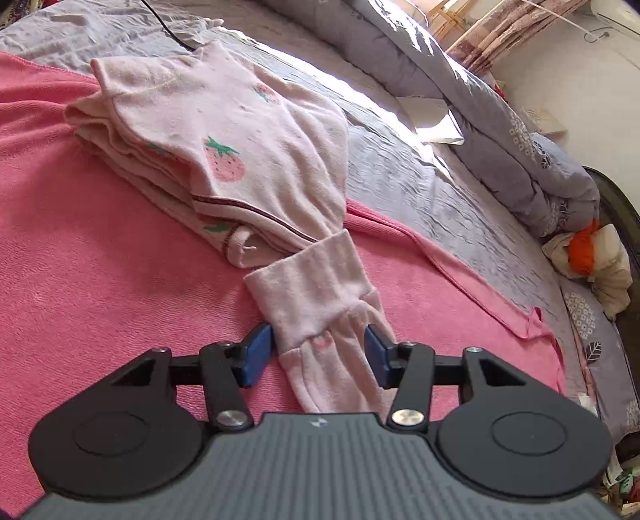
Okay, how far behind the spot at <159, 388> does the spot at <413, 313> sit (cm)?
18.2 centimetres
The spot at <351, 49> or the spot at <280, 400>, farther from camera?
the spot at <351, 49>
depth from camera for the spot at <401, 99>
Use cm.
62.4 centimetres
